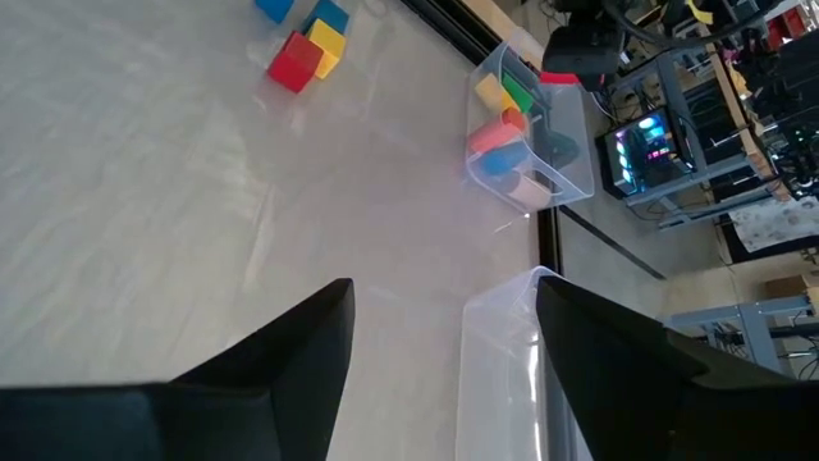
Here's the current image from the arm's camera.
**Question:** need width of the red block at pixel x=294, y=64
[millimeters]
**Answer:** 30

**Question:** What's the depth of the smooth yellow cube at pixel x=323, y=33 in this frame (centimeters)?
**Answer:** 34.7

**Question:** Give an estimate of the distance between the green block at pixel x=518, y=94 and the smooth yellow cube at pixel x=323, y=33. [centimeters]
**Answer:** 29.6

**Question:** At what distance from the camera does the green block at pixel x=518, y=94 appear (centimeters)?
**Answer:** 54.6

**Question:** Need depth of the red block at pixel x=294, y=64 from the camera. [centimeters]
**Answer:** 32.5

